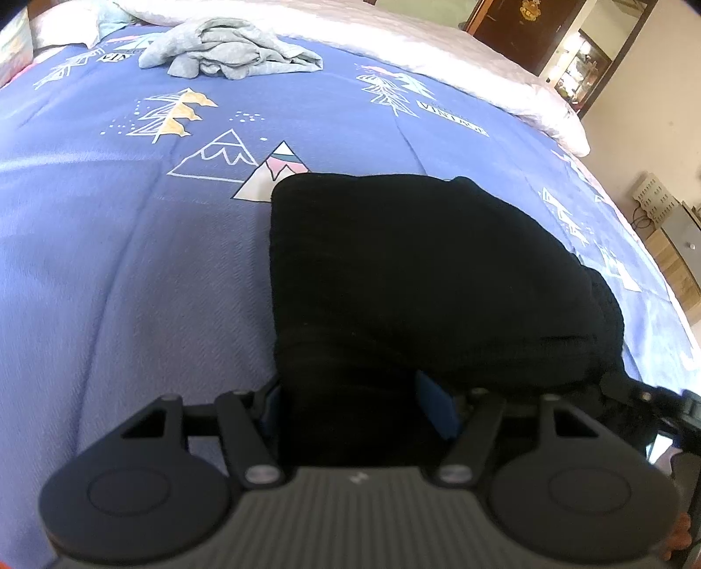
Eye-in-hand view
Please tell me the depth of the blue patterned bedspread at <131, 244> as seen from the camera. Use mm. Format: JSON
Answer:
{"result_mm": 169}
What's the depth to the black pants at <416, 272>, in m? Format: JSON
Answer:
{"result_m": 0.16}
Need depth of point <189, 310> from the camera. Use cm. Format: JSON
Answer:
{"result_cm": 16}
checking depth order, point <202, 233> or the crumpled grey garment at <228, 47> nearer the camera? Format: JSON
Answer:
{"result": "point <202, 233>"}
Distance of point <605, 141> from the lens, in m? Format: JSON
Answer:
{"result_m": 1.42}
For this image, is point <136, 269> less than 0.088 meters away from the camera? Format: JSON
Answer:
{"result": false}
